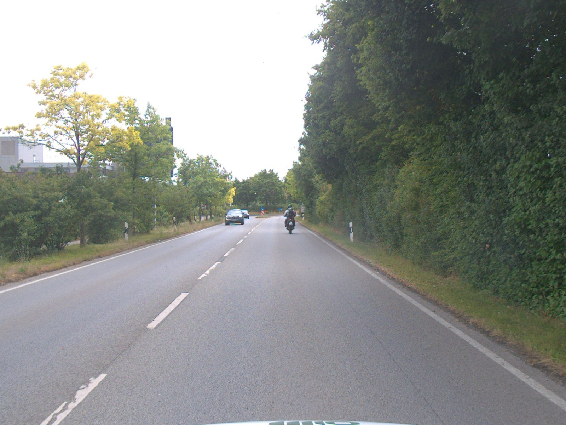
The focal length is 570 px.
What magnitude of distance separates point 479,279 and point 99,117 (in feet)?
53.8

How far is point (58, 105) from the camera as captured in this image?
20970 millimetres

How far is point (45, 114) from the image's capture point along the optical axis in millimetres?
22181

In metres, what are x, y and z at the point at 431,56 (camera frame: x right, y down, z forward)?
(2.49, -2.49, 9.56)

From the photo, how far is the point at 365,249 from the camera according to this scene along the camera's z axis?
21.0m

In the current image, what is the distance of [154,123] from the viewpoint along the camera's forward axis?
31.9 m

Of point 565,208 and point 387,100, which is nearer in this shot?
point 565,208

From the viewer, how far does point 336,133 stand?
25.1 meters

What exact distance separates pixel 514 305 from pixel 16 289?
366 inches

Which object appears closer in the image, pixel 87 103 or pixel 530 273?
pixel 530 273

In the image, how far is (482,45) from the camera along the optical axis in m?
7.57

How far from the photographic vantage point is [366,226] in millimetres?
25644

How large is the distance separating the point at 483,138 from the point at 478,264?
8.07ft

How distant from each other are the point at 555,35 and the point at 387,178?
12226 mm

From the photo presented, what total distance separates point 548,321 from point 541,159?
2.04m

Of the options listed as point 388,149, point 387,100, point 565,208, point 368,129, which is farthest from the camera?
point 368,129

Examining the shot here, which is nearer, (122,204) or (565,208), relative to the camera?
(565,208)

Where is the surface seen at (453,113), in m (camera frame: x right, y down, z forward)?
(3.15, -1.75, 10.55)

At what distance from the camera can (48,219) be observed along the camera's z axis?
1800 centimetres

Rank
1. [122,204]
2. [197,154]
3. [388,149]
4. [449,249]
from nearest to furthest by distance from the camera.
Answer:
[449,249], [388,149], [122,204], [197,154]

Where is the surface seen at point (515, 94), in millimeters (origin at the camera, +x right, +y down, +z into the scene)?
(3210, -1543, 7858)

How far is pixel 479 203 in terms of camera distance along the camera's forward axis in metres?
10.1

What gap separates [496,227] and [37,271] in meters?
10.4
